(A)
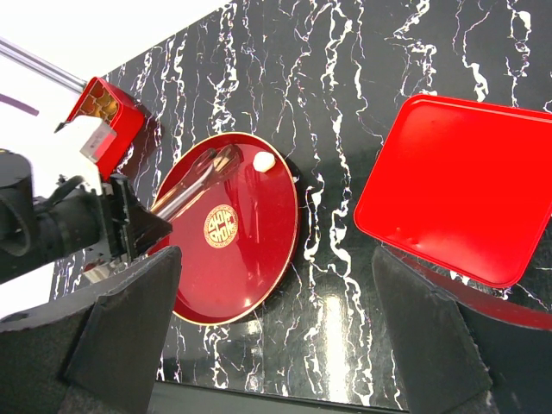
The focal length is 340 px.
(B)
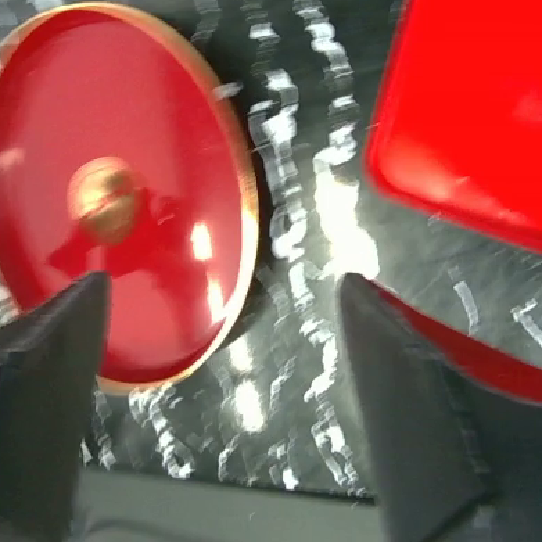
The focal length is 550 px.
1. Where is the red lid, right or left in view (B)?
Left.
